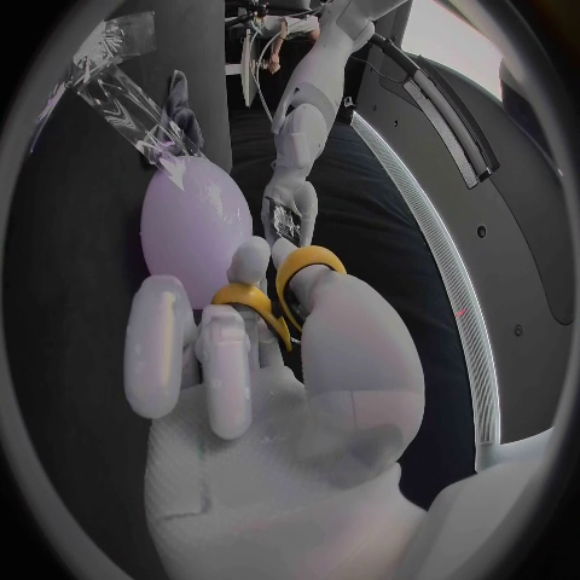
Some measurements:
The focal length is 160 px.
Need the farther of the balloon @ column 198, row 216 and the spot at column 373, row 164 from the camera.
Answer: the spot at column 373, row 164
Depth to the spot at column 156, row 254, please.
Answer: approximately 14.6 cm
Are the camera and the spot at column 366, row 250 separated by more than 60 cm? Write 1 for yes and 0 for no.
Answer: 1
